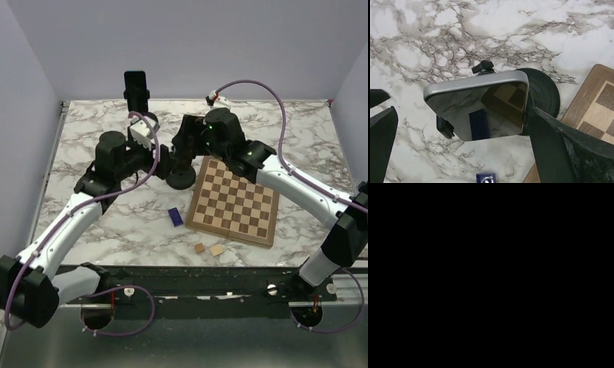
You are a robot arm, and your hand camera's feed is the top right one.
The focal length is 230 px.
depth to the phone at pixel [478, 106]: 7.1 inches
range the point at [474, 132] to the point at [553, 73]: 7.9 inches
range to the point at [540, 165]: 4.9 inches
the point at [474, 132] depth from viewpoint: 9.3 inches
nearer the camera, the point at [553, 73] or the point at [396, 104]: the point at [553, 73]
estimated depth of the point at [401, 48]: 20.0 inches
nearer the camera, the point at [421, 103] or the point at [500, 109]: the point at [500, 109]
